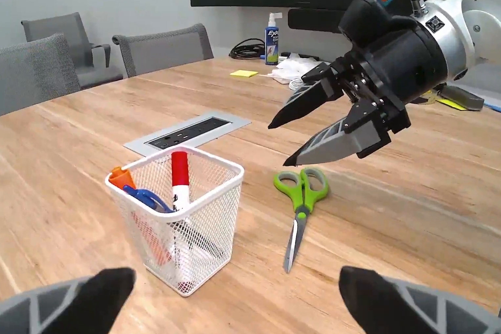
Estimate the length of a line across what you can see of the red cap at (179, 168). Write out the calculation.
Physical size ≈ 3.5 cm
Endpoints: (179, 151), (180, 185)
Size in pixels = √((180 - 179)² + (185 - 151)²) = 34 px
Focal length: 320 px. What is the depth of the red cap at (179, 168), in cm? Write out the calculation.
Distance from the camera = focal length · physical size / size in pixels = 320 · 3.5 / 34 = 32.9 cm
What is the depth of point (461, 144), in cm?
58.8
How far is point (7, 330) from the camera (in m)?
0.064
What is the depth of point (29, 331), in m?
0.065
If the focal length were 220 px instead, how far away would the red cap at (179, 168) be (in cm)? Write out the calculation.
Distance from the camera = focal length · physical size / size in pixels = 220 · 3.5 / 34 = 22.6 cm
